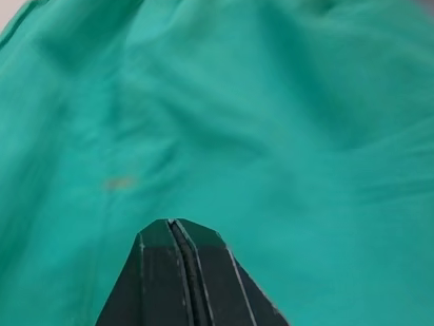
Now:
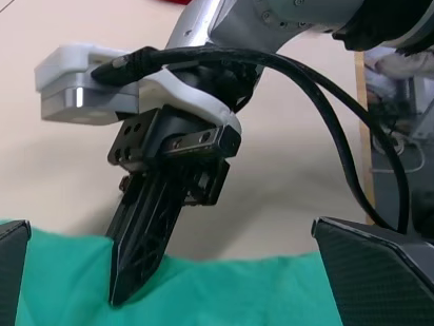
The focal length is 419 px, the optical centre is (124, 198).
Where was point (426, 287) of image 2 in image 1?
on the gripper
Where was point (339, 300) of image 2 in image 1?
on the gripper
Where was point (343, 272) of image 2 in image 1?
on the gripper
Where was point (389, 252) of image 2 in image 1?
on the gripper
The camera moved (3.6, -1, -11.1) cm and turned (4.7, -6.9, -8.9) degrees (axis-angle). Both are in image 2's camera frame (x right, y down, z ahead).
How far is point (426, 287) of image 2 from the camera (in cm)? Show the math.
Match in image 1: it moves with the camera, so can't triangulate
Estimated depth: about 6.5 cm
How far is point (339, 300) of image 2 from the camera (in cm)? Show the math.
Match in image 1: it moves with the camera, so can't triangulate
Estimated depth: about 9.4 cm
